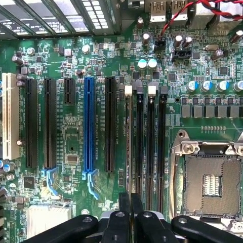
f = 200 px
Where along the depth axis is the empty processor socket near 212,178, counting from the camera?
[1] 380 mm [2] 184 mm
2
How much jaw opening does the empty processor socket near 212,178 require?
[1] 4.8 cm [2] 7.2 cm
1
